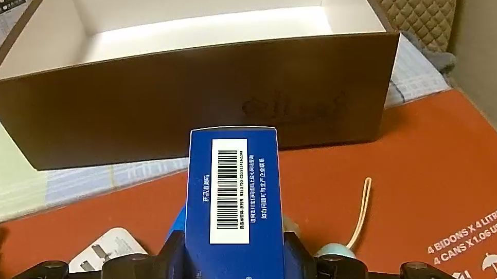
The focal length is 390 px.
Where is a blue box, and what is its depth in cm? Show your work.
Location: (233, 267)
Endpoints: (185, 237), (282, 237)
Apparent size = 282 − 185 = 97 px
Physical size ≈ 3.2 cm
Depth = focal length × physical size / apparent size = 390 × 3.2 / 97 = 12.9 cm
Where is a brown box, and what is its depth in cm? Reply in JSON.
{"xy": [119, 29], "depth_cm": 50.2}
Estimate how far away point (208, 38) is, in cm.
46.5
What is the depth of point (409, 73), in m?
0.39
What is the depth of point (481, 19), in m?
0.76
